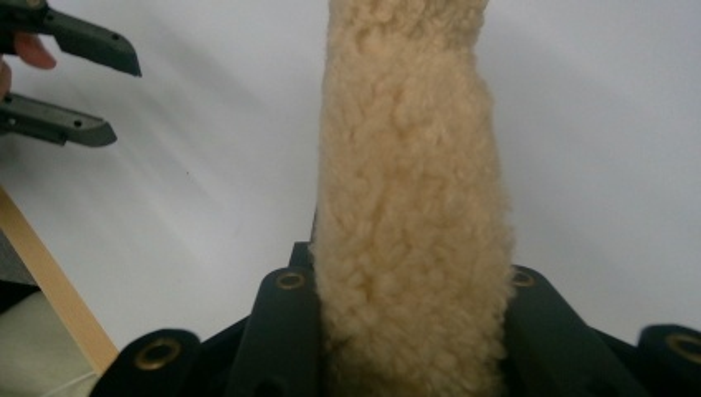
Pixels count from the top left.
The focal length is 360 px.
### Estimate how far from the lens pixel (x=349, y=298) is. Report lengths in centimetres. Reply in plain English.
From the lens, pixel (x=349, y=298) is about 6.8 cm away.

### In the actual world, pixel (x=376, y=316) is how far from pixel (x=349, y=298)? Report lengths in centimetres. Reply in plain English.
The estimated distance from pixel (x=349, y=298) to pixel (x=376, y=316) is 0.6 cm.

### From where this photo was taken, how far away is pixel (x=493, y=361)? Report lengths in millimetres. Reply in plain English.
The estimated depth of pixel (x=493, y=361) from the camera is 66 mm.

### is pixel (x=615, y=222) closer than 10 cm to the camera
no

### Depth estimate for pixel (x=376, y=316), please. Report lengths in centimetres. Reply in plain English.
Pixel (x=376, y=316) sits 6.6 cm from the camera.

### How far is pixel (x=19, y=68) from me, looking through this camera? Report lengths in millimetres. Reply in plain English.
The estimated depth of pixel (x=19, y=68) from the camera is 294 mm.

